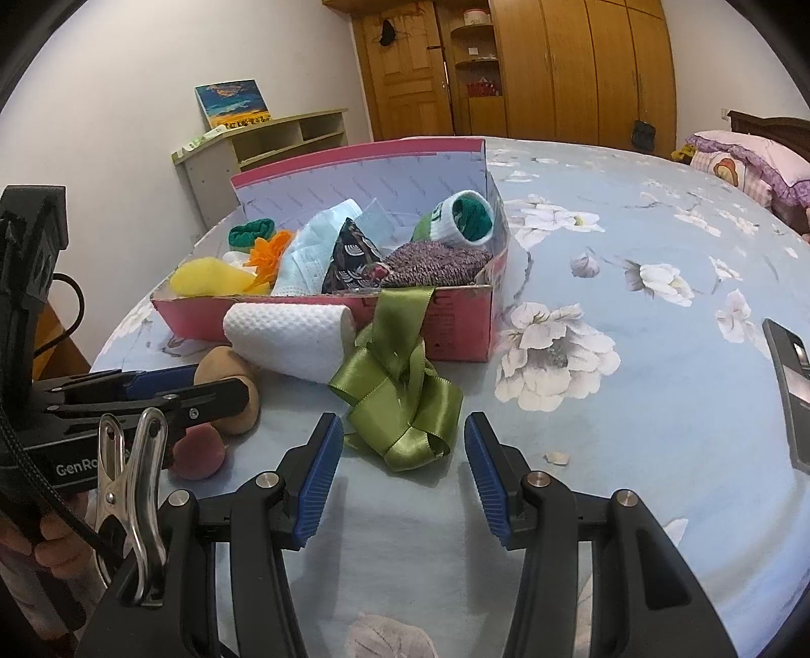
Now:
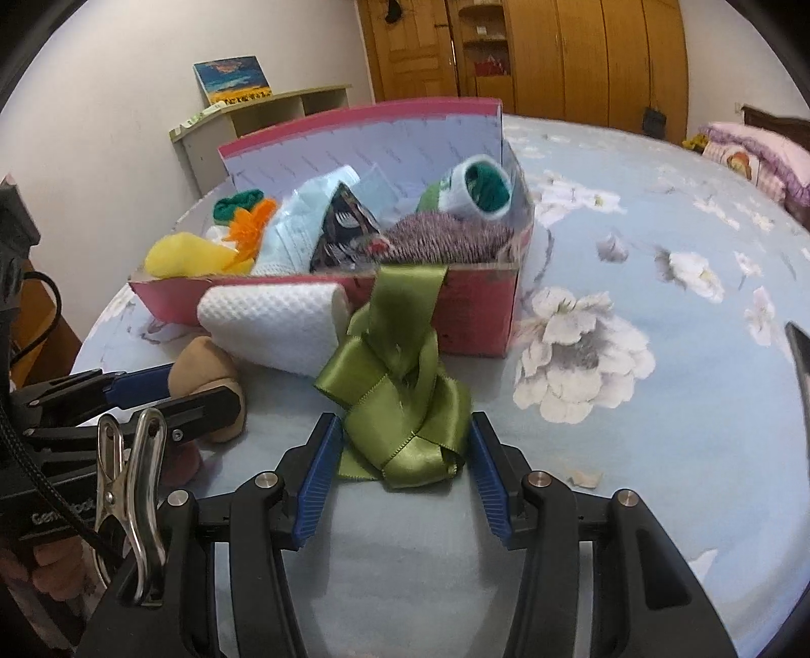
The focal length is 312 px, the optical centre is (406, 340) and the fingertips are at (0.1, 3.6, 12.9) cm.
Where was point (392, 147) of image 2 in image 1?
[389, 181]
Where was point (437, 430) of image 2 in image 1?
[427, 420]
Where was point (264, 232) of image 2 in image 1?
[281, 259]
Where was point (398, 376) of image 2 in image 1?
[395, 377]
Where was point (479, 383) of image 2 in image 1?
[464, 382]
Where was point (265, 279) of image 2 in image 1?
[285, 299]
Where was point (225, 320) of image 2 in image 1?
[249, 330]
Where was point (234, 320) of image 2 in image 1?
[257, 331]
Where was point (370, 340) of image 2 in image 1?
[373, 349]
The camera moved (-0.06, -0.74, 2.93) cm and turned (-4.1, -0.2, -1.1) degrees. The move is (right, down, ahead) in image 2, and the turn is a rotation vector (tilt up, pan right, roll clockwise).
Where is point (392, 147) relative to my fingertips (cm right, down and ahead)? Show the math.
Same point in image 1: (389, 181)
Lens distortion: too large to triangulate
Depth by eye ~ 22.0 cm
Right of the camera ~ -1.2 cm
Down from the camera ~ -15.8 cm
From the fingertips = (right, down, depth) - fingertips = (-1.2, -15.8, 22.0) - (0.1, 3.6, 12.9) = (-1.3, -19.4, 9.1) cm
Would closing now pinch that exact spot? no
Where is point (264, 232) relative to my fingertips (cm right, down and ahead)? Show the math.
Same point in image 1: (281, 259)
Lens distortion: too large to triangulate
Depth by eye ~ 15.8 cm
Right of the camera ~ -8.2 cm
Down from the camera ~ -6.2 cm
From the fingertips = (right, down, depth) - fingertips = (-8.2, -6.2, 15.8) - (0.1, 3.6, 12.9) = (-8.3, -9.8, 2.9) cm
Would closing now pinch that exact spot? no
